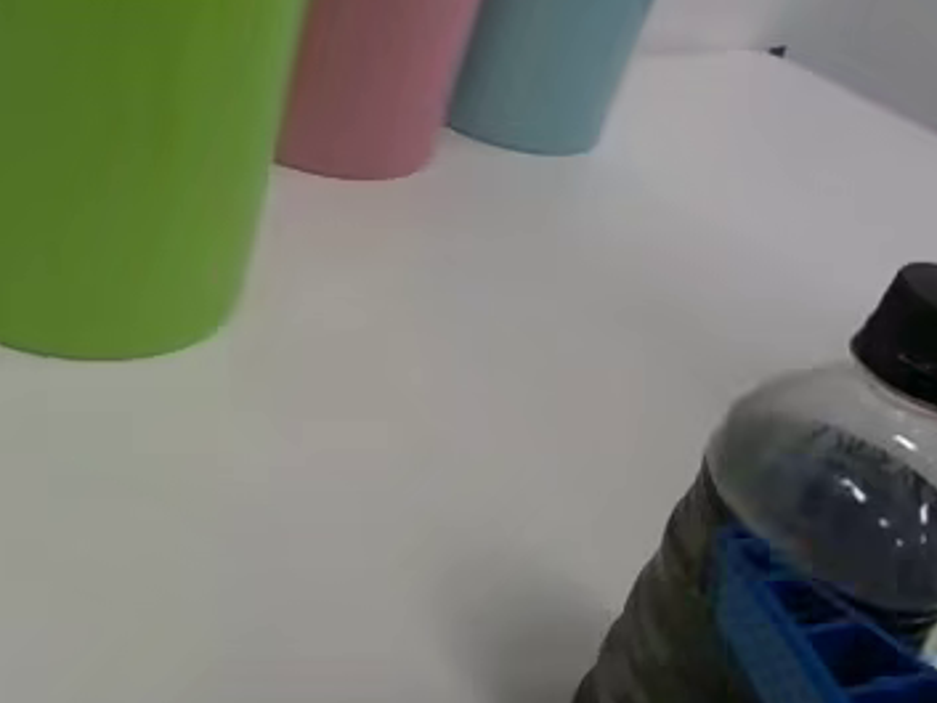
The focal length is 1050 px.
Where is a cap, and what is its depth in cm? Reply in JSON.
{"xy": [927, 332], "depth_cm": 22.6}
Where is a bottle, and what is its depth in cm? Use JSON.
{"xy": [882, 476], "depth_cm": 23.8}
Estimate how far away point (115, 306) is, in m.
0.42
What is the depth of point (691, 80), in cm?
93.5
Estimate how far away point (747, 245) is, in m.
0.67
